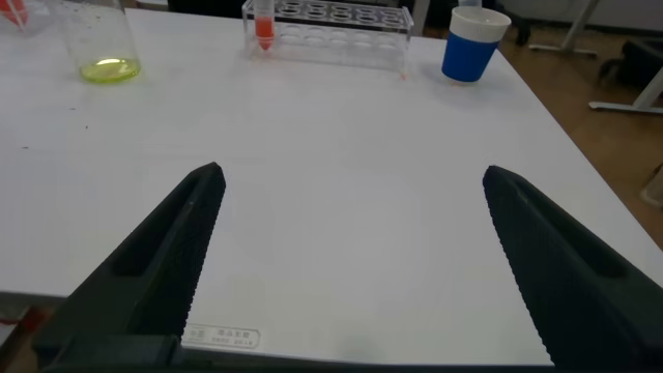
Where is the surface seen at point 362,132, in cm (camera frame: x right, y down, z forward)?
(3.8, -6.8, 39.3)

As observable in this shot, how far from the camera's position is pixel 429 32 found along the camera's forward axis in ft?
9.297

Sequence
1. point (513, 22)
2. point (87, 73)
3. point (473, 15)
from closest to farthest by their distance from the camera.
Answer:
point (87, 73)
point (473, 15)
point (513, 22)

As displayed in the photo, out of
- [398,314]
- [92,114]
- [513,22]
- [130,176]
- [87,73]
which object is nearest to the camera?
[398,314]

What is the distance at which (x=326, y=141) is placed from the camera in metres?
0.374

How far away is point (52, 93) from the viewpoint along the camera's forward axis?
0.398 m

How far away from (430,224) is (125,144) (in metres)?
0.311

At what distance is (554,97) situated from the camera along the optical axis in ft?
6.916

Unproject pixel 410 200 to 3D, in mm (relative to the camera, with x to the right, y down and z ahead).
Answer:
(77, 10, 318)

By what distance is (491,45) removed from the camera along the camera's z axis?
449 mm

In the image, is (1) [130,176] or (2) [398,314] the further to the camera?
(1) [130,176]

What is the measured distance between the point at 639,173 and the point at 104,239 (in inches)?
84.36

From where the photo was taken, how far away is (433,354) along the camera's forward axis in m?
0.219

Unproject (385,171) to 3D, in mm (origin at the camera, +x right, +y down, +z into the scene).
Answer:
(58, -19, 345)

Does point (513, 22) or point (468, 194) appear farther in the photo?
point (513, 22)

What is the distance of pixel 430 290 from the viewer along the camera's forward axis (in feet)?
0.826

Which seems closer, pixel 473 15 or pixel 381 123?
pixel 381 123

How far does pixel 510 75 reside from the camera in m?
0.535

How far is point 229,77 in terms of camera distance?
462mm

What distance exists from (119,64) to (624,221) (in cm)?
58.4

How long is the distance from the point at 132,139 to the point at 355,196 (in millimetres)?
241

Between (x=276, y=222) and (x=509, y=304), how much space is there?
0.192 m

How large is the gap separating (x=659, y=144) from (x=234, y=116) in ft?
7.791
